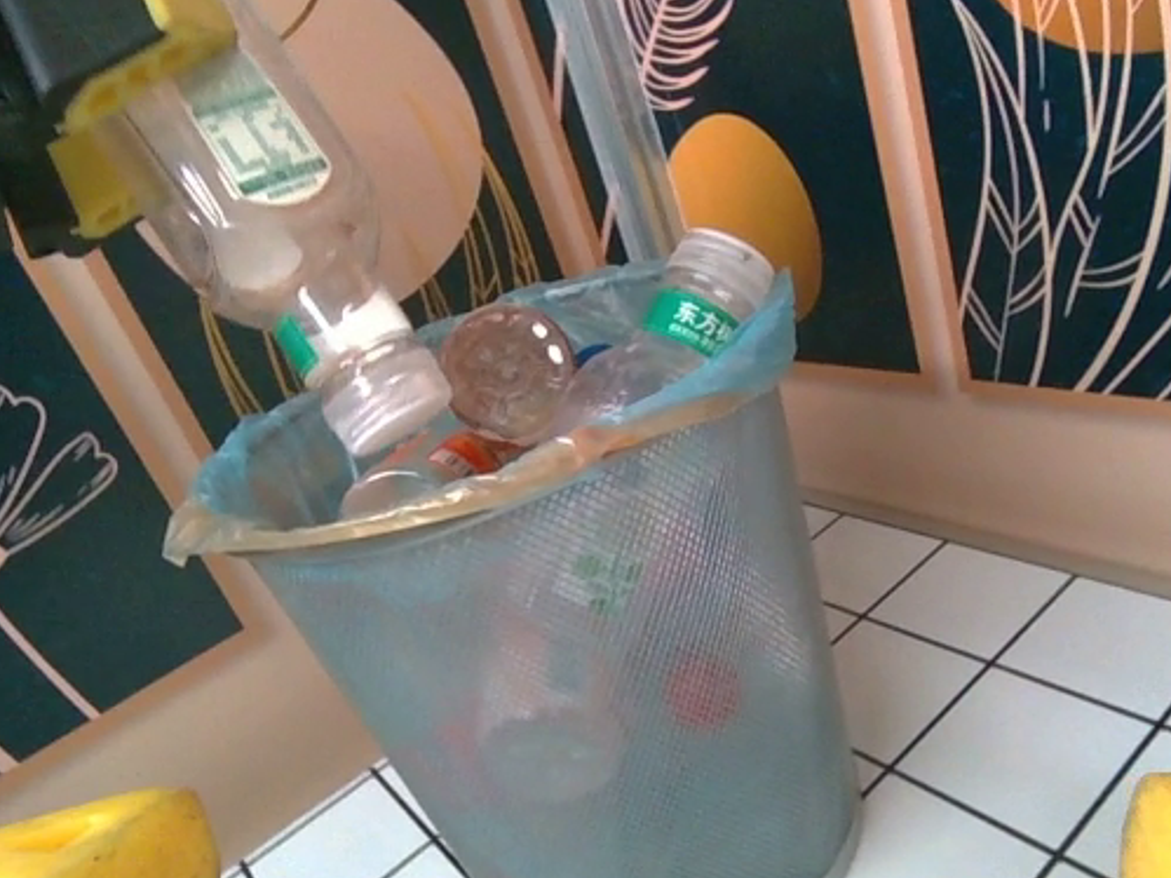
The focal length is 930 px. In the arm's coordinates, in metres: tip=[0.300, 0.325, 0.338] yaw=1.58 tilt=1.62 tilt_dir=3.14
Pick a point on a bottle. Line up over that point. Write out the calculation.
Bottle: pixel (245, 165)
Where the gripper would land: below the image
Offset right in the image ≈ -0.104 m
Offset up in the image ≈ 0.221 m
Image right, in the arm's axes = (cos(yaw), sin(yaw)) = (cos(1.58), sin(1.58)) = (-0.009, 1.000)
Image up, in the arm's axes = (-sin(yaw), cos(yaw)) = (-1.000, -0.009)
Move = offset right × image right + offset up × image up = -0.104 × (-0.009, 1.000) + 0.221 × (-1.000, -0.009) = (-0.220, -0.106) m
Target = tip + move = (0.300, 0.325) + (-0.220, -0.106) = (0.080, 0.219) m
Distance to move = √((-0.220)² + (-0.106)²) = 0.244 m
Already lined up (within 0.02 m)? 0.244 ≥ 0.02, so no
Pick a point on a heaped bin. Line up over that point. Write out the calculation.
Heaped bin: pixel (597, 717)
Where the gripper would land: below the image
Offset right in the image ≈ -0.063 m
Offset up in the image ≈ 0.212 m
Image right, in the arm's axes = (cos(yaw), sin(yaw)) = (cos(1.58), sin(1.58)) = (-0.009, 1.000)
Image up, in the arm's axes = (-sin(yaw), cos(yaw)) = (-1.000, -0.009)
Move = offset right × image right + offset up × image up = -0.063 × (-0.009, 1.000) + 0.212 × (-1.000, -0.009) = (-0.211, -0.065) m
Target = tip + move = (0.300, 0.325) + (-0.211, -0.065) = (0.089, 0.260) m
Distance to move = √((-0.211)² + (-0.065)²) = 0.221 m
Already lined up (within 0.02 m)? 0.221 ≥ 0.02, so no
